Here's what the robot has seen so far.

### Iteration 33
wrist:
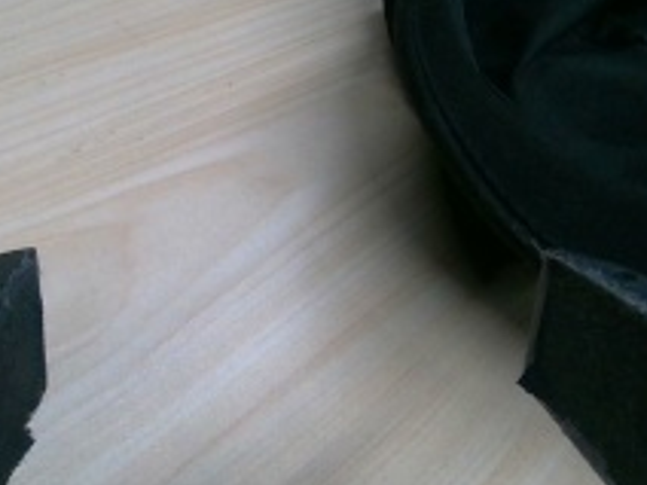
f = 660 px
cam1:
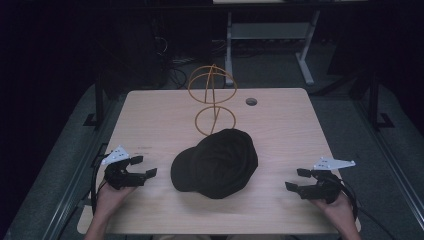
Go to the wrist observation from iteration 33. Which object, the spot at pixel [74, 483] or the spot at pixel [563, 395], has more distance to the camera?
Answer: The spot at pixel [74, 483]
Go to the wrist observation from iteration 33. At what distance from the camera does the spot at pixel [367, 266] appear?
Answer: ~196 mm

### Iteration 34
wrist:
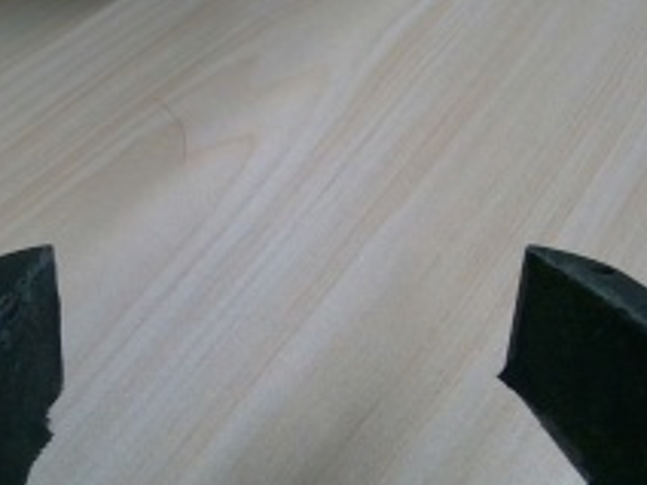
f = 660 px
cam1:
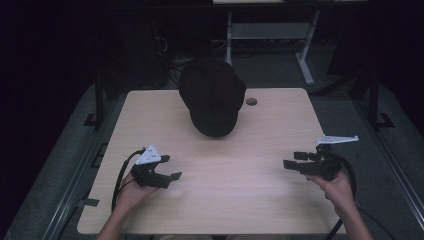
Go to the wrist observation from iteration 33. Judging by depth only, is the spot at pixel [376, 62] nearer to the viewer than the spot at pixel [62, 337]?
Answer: No
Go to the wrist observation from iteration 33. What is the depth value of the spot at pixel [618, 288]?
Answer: ~88 mm
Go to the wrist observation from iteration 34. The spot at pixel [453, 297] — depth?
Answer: ~181 mm
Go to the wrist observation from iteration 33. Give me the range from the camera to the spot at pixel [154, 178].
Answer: ~197 mm
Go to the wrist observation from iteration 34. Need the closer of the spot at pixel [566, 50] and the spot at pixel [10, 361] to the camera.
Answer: The spot at pixel [10, 361]
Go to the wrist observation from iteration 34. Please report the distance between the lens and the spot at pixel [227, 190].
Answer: ~191 mm
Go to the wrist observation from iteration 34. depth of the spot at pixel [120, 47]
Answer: ~222 mm
